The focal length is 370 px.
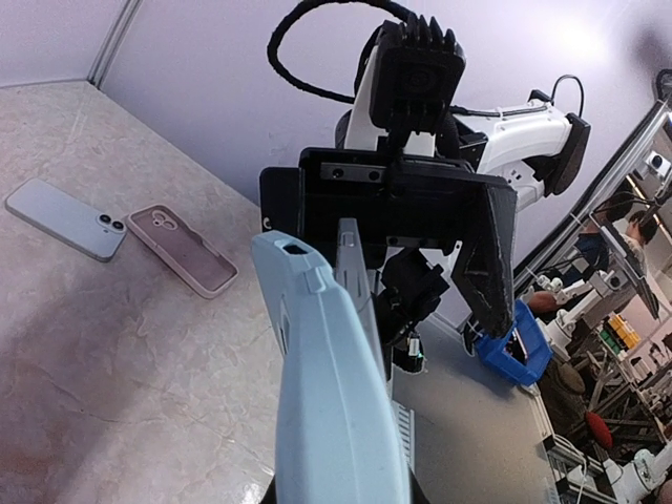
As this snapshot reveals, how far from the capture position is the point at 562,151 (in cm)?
41.0

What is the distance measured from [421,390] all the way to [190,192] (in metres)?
0.470

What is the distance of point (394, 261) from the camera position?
51.6cm

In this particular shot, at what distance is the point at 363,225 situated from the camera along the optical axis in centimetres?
20.9

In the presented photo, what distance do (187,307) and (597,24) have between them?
845 millimetres

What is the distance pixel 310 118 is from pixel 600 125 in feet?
1.892

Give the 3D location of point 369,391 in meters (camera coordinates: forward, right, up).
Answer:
(0.064, 0.006, -0.025)

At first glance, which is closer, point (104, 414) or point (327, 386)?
point (327, 386)

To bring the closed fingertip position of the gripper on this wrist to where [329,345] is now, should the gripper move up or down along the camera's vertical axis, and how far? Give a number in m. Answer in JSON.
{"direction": "up", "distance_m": 0.032}

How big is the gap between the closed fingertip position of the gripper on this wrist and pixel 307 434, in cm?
4.3

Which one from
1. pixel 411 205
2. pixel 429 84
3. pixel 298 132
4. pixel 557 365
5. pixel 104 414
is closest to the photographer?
pixel 429 84

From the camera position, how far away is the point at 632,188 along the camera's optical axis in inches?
23.07

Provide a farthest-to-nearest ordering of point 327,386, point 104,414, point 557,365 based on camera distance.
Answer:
1. point 557,365
2. point 104,414
3. point 327,386

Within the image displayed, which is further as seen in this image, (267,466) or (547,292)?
(547,292)

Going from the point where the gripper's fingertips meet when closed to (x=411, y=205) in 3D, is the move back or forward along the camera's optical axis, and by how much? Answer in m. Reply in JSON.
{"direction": "forward", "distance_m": 0.106}

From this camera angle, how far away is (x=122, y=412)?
9.55 inches

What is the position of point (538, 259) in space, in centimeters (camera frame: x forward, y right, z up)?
(68.5, 41.1, -1.5)

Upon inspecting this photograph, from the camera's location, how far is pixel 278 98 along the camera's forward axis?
658 mm

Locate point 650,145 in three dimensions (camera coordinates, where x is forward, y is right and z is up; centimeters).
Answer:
(54.9, 64.3, 22.0)

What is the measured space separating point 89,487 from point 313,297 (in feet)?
0.799

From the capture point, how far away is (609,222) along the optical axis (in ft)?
1.918

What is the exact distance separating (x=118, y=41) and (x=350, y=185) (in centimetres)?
78.9

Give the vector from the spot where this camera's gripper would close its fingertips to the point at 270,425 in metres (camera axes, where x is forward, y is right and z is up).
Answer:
(0.232, -0.065, -0.115)

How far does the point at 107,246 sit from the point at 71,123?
0.297 m

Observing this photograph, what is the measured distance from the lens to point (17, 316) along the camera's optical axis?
0.229 metres

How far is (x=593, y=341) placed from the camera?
306.4 centimetres

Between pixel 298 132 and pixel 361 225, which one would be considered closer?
pixel 361 225
